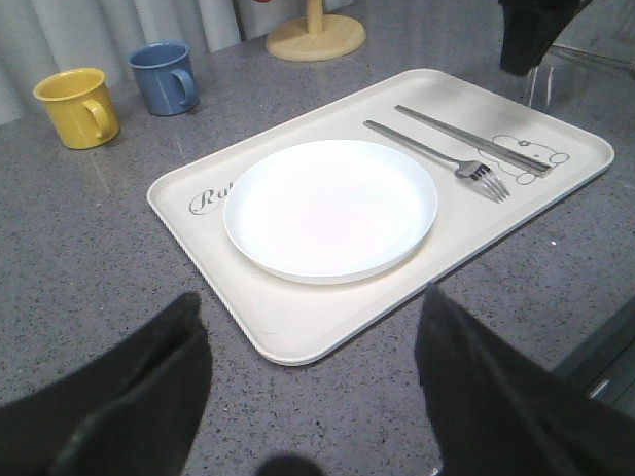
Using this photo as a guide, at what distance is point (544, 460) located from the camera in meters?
0.07

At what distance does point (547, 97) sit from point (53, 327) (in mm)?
535

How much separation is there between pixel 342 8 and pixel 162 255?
1.986ft

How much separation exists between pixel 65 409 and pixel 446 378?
0.07 metres

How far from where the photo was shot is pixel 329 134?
0.55 metres

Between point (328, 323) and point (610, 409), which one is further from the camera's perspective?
point (328, 323)

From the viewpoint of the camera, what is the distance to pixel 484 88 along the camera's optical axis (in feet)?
1.94

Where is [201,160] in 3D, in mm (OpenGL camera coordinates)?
(-120, 79, -517)

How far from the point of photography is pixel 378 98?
597 millimetres

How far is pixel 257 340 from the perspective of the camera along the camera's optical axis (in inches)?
14.02

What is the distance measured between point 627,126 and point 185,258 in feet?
1.45

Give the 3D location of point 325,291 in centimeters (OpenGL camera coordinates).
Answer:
(0.6, -4.0, -38.4)

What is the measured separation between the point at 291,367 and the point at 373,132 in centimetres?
29.5

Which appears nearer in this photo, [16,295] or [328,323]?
[328,323]

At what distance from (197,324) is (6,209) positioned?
502 mm

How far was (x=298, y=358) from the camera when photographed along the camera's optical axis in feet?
1.10

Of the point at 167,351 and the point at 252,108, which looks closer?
the point at 167,351

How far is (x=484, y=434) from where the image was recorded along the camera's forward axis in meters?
0.09

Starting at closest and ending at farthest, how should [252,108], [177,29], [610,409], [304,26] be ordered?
[610,409] < [252,108] < [177,29] < [304,26]

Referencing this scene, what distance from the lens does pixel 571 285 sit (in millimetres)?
368

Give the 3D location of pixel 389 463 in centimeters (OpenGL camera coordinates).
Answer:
(4.0, -12.5, -29.0)

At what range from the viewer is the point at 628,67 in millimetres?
587

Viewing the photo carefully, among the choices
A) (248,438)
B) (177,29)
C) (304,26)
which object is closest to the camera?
(248,438)
